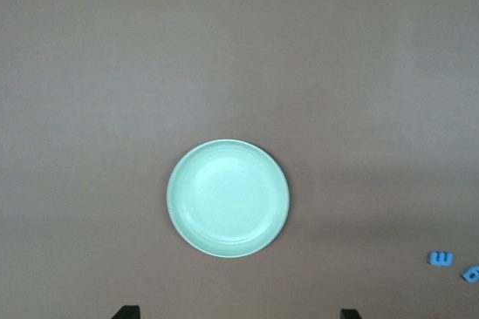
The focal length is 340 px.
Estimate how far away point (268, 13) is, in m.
0.531
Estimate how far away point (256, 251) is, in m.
0.603
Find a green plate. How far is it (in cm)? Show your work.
Position in the image: (228, 191)
Edges: (167, 198), (289, 198)
Size in the image = 289 - 167 = 122 px
Physical size: about 20.3 cm
Distance = focal length * physical size / size in the image = 340 * 20.3 / 122 = 56.6 cm
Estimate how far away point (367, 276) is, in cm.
61.2
